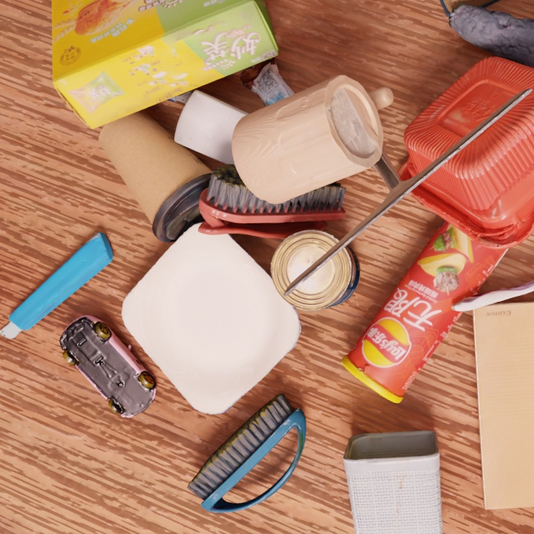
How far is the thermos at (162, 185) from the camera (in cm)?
70.4
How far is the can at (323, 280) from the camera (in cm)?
66.5
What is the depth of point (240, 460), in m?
0.670
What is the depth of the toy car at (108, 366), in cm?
73.3
